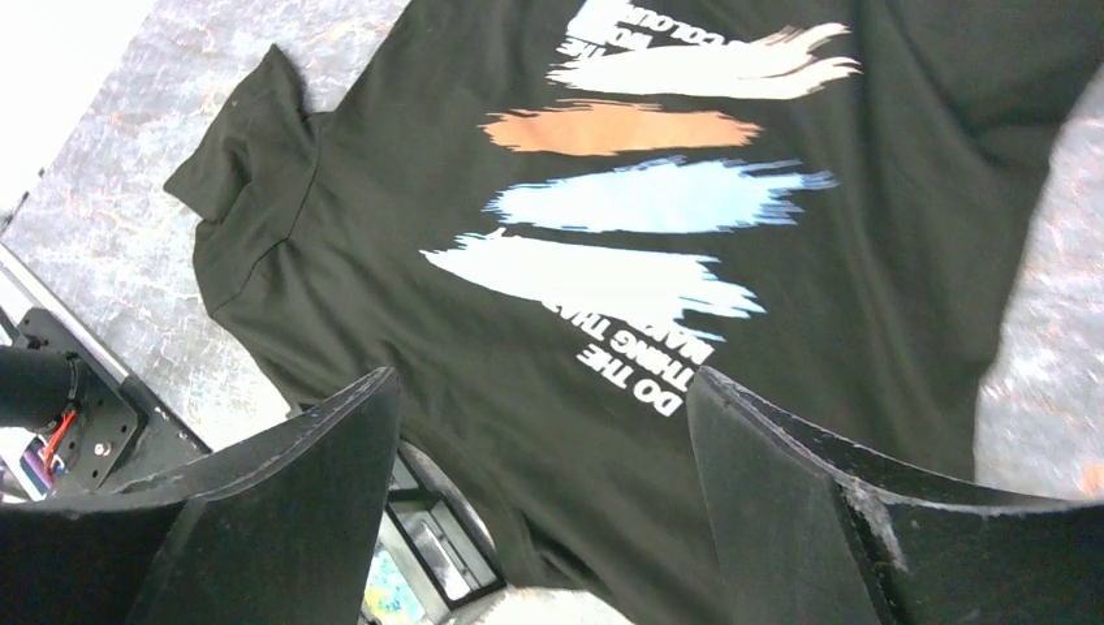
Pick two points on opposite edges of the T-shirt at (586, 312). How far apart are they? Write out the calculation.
True size ≈ 50.1 cm
Edge pixels: (210, 312), (1001, 312)
Size in the image = 1001 - 210 = 791 px
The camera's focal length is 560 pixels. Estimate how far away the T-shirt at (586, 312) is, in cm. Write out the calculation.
Distance = focal length · true size / size in the image = 560 · 50.1 / 791 = 35.5 cm
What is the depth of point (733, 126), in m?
0.34
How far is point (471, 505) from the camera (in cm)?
32.7
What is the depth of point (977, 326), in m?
0.27
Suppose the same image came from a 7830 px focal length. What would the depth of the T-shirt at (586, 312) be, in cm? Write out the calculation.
Distance = focal length · true size / size in the image = 7830 · 50.1 / 791 = 495.9 cm
